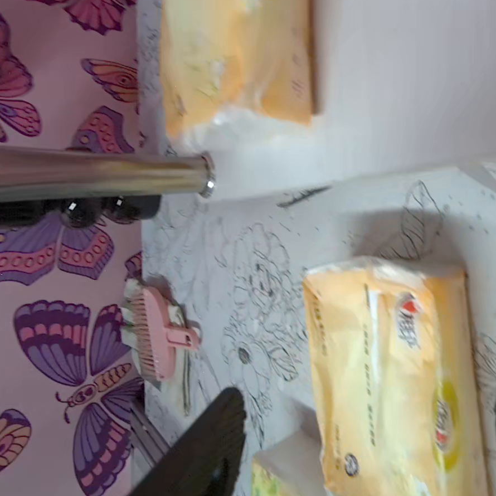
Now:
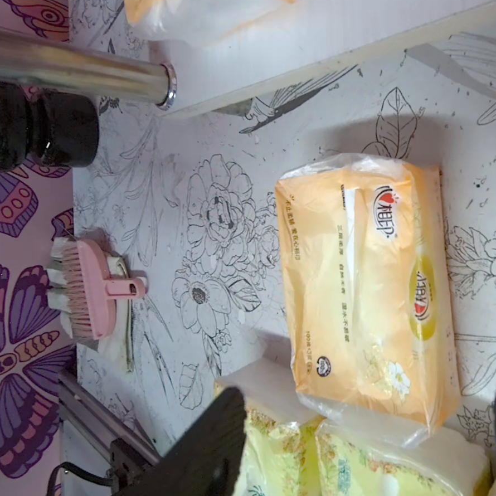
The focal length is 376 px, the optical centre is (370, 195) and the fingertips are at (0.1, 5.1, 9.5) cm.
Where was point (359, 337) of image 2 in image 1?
[384, 445]
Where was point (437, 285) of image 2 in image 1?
[461, 408]
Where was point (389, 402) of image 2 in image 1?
out of view
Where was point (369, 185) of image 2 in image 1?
[391, 291]
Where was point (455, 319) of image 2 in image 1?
[485, 435]
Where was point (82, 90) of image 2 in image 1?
[135, 189]
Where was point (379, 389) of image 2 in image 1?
out of view
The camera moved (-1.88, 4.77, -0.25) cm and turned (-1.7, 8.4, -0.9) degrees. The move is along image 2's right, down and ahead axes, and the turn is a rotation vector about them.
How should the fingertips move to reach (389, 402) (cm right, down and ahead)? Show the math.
Match in image 1: out of view, so can't triangulate
Depth by eye ≈ 19.7 cm
Right of the camera ≈ 1.0 cm
Down from the camera ≈ 10.1 cm
From the fingertips = (right, down, depth) − fingertips = (1.0, 10.1, 19.7) − (0.1, 5.1, 9.5) = (0.9, 5.0, 10.2) cm
Between the fingers? no
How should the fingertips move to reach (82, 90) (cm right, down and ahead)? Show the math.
Match in image 1: (135, 189)
Lens distortion: small
Corrected for the turn = (135, 189) rotated by (1.7, -8.4, 0.9) degrees = (50, 172)
Disparity in y = 172 − 90 = 82 px
Pixels from centre = 172 − 195 = -23 px
Depth = (focal length × move down − pixels from centre × move ahead) / disparity = (376 × 4.77 − (-23) × (-0.25)) / 82 = (1793.52 − 5.75) / 82 = 1787.77 / 82 = 21.8 cm
Right of the camera ≈ -16.8 cm
Down from the camera ≈ -5.7 cm
From the fingertips = (right, down, depth) − fingertips = (-16.8, -5.7, 21.8) − (0.1, 5.1, 9.5) = (-16.9, -10.8, 12.3) cm
Between the fingers? no
